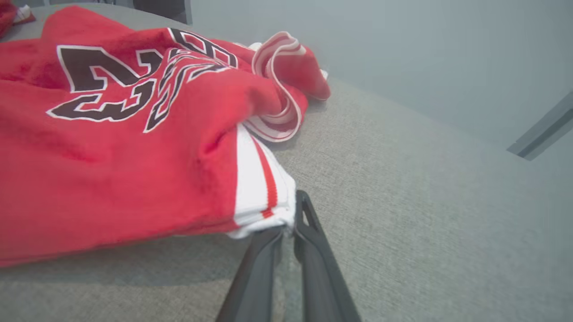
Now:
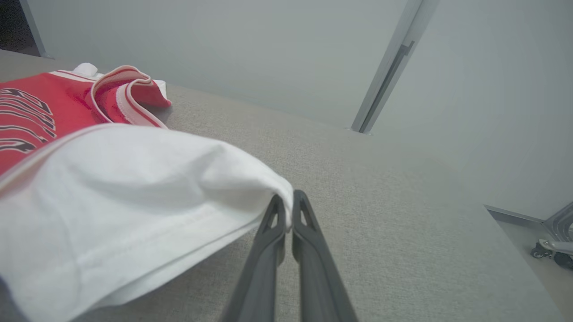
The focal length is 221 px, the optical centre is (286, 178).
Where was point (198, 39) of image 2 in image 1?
[346, 23]
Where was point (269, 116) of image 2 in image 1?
[453, 135]
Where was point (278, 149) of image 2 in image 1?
[487, 192]
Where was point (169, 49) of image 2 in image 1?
[311, 32]
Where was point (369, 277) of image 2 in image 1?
out of view
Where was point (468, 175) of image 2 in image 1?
out of view
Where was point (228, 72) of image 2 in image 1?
[369, 64]
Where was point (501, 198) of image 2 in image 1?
out of view
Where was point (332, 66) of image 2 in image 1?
[512, 72]
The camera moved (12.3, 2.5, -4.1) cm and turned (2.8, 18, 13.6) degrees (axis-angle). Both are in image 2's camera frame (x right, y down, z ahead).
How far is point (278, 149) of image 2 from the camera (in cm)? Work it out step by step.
In image 1: (487, 192)
Lens distortion: too large to triangulate
Depth by eye ≈ 28.2 cm
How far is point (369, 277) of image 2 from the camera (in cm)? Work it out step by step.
In image 1: out of view, so can't triangulate
Depth by eye ≈ 18.5 cm
